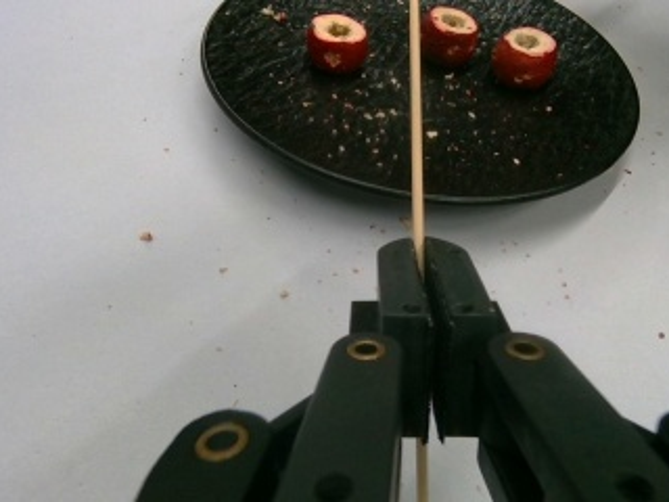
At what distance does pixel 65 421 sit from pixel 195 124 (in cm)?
13.2

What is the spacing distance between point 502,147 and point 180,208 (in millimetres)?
136

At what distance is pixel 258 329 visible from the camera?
5.97 inches

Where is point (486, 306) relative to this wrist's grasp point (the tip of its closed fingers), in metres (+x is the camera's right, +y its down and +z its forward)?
(0.007, 0.002, -0.036)

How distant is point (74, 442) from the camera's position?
13.0cm

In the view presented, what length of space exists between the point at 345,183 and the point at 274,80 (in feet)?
0.258

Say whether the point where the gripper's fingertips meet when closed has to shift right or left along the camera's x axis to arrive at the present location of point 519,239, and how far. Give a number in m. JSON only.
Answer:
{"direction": "right", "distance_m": 0.055}

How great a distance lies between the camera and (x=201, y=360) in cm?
14.5

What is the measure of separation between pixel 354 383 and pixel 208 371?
0.091 meters

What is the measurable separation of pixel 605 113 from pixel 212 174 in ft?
0.587

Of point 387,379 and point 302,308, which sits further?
point 302,308

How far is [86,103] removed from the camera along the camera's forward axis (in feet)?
0.714

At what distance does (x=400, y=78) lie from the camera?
226 millimetres

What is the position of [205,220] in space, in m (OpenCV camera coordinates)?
(-0.049, -0.012, 0.178)

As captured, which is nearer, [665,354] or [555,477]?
[555,477]

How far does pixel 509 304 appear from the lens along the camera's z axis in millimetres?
159

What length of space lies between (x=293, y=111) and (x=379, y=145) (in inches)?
1.57

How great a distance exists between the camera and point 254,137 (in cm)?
17.3

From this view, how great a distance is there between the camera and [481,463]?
0.076 m

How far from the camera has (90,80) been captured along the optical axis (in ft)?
0.750

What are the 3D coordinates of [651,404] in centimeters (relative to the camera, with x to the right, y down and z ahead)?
(10.2, 5.0, 13.7)

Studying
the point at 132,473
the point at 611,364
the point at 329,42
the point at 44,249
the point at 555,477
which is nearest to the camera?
the point at 555,477

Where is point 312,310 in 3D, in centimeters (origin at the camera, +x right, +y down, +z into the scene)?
(-0.7, 2.0, 15.6)

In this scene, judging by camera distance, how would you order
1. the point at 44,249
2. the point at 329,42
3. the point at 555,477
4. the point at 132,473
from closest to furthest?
the point at 555,477, the point at 132,473, the point at 44,249, the point at 329,42

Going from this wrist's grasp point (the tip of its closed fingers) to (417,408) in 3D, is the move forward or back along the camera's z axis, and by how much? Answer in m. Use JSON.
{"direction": "back", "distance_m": 0.033}

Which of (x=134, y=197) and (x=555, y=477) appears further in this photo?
(x=134, y=197)

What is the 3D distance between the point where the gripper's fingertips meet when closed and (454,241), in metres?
0.070
